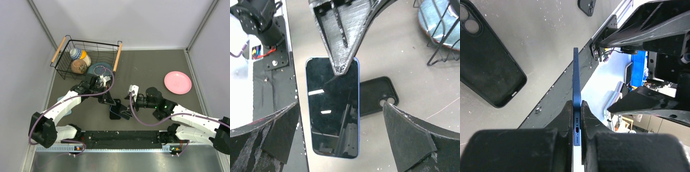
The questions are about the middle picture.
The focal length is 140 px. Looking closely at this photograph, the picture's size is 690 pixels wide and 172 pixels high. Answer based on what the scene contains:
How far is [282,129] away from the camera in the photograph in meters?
0.108

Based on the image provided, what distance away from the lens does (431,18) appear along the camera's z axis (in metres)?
0.346

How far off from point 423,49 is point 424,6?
116 millimetres

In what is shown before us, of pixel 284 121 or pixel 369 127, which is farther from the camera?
pixel 369 127

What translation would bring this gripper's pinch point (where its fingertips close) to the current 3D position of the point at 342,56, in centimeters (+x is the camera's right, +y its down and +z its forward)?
(0.1, -5.6, 1.5)

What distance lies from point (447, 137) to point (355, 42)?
4.82 inches

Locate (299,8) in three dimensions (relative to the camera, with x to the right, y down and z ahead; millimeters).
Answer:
(-153, -265, 471)

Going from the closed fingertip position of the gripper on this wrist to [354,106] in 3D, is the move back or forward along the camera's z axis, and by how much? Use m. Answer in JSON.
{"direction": "forward", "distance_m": 0.032}

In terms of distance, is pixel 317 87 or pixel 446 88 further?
pixel 446 88

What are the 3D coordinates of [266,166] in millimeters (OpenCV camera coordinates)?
(-48, 49, 86)

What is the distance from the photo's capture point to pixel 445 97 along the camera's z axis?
0.307 meters

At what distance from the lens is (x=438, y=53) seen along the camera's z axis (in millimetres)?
347

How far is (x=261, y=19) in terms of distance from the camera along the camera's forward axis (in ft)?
1.011

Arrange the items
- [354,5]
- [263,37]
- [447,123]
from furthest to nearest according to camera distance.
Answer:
[263,37] → [447,123] → [354,5]

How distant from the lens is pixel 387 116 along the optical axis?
13.6cm

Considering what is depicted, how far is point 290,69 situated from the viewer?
0.378m

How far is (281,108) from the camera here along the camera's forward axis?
33.6 centimetres

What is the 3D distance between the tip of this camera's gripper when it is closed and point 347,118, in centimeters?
4.4

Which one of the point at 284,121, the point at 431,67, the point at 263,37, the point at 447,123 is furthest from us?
the point at 263,37

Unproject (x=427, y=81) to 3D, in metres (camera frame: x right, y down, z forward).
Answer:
(0.191, -0.012, 0.324)

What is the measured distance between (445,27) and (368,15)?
0.937 ft

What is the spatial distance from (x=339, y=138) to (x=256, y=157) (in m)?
0.129

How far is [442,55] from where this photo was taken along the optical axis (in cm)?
34.4

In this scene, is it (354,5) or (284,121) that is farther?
(354,5)

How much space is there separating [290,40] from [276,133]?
383 mm

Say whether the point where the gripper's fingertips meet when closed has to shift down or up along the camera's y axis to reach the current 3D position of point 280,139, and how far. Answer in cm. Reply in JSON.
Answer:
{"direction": "down", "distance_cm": 1.9}

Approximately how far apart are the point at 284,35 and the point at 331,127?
0.347 metres
